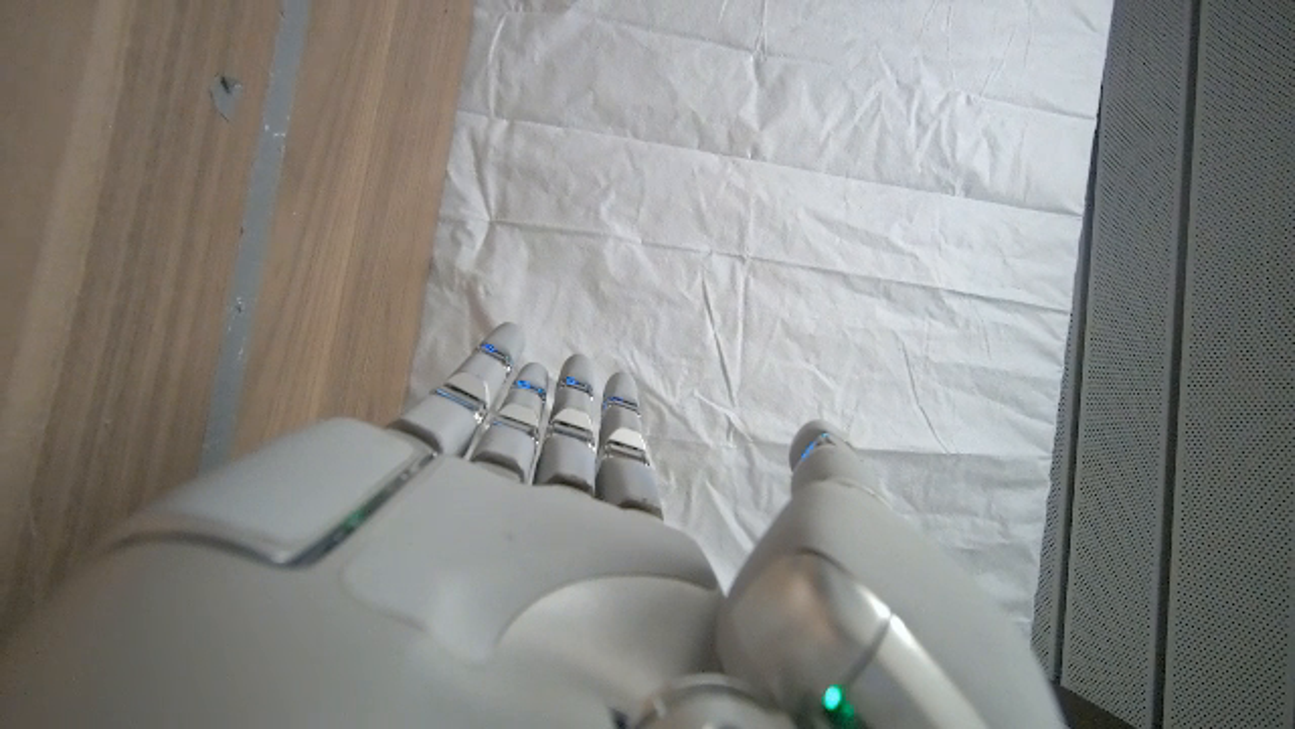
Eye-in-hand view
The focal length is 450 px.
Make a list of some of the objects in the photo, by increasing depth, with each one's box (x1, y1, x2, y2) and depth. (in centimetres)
1. gray tape strip: [200, 0, 310, 470], 22.4 cm
2. white wrinkled cloth: [411, 0, 1109, 630], 56.1 cm
3. gray perforated panel: [1060, 0, 1192, 727], 107.7 cm

